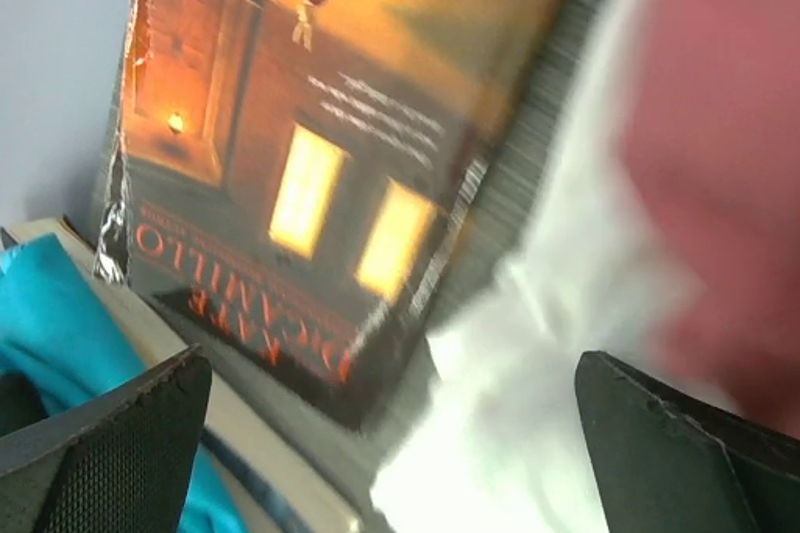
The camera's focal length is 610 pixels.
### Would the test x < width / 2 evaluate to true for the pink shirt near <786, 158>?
no

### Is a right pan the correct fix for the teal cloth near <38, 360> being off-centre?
no

